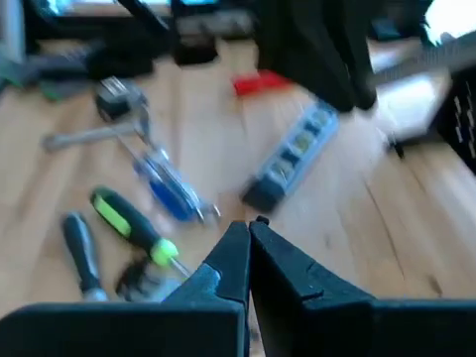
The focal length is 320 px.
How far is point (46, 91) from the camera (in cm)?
46.5
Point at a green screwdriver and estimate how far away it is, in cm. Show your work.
Location: (130, 223)
Edge pixels: (132, 243), (150, 223)
Apparent size = sqrt((150 - 132)^2 + (243 - 223)^2) = 27 px
True size: about 2.6 cm
Distance from the camera = focal length * true size / apparent size = 320 * 2.6 / 27 = 30.8 cm
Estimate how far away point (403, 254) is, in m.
0.318
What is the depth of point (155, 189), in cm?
36.1
